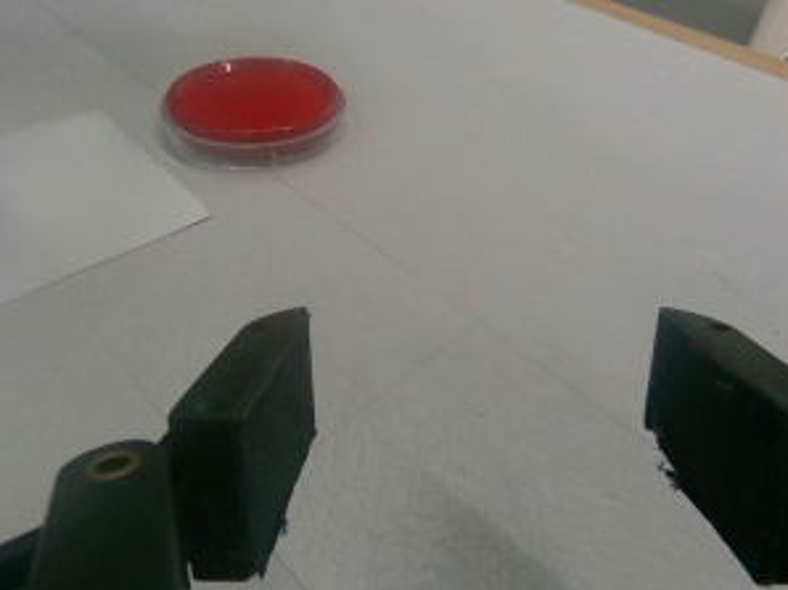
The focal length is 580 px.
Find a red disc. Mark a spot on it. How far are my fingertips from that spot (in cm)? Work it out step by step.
Where the fingertips would meet: pixel (475, 350), depth ≈ 11.2 cm
Red disc: pixel (249, 99), depth ≈ 25.7 cm
Ahead = object depth - fingertip depth = 25.7 - 11.2 = 14.5 cm
Right of the fingertips ≈ -9.0 cm
Down from the fingertips ≈ -10.4 cm
Distance = √(ahead² + right² + down²) = √(14.5² + (-9.0)² + (-10.4)²) = 20.0 cm
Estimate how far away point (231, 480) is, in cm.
6.6
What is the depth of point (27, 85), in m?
0.277
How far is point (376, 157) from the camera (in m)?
0.255
